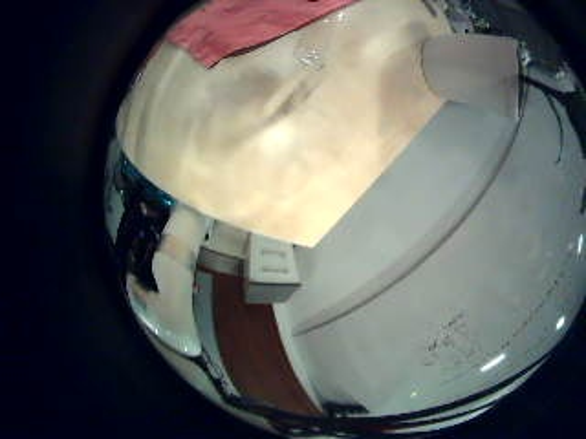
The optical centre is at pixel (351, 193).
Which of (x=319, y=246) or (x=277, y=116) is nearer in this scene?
(x=277, y=116)

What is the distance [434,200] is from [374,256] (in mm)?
451

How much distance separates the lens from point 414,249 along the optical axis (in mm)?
615

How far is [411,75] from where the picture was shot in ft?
0.723

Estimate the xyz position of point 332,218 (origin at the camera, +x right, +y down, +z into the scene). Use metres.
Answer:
(-0.052, 0.068, 0.362)

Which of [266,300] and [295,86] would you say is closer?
[295,86]

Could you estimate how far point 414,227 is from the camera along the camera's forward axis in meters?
0.654

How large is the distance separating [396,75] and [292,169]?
0.905ft

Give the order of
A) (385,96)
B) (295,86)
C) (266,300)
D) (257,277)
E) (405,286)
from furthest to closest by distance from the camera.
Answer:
(266,300)
(257,277)
(405,286)
(385,96)
(295,86)

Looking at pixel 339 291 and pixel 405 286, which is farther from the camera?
pixel 339 291

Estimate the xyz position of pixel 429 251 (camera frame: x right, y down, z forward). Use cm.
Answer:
(37.0, 27.8, 57.1)

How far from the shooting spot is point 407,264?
2.006 ft

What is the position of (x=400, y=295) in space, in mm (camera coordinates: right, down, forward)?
(241, 510, 564)

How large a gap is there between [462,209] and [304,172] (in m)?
0.679

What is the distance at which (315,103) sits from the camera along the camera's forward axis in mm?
194

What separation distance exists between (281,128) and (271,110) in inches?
1.30

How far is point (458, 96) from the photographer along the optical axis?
205 millimetres

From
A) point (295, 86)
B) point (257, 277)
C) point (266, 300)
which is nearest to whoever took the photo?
point (295, 86)

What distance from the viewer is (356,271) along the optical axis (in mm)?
769

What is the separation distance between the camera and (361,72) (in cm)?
18.8

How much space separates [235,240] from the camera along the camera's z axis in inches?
43.26

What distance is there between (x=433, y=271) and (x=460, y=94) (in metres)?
0.670

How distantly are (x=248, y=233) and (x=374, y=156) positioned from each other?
138.4cm
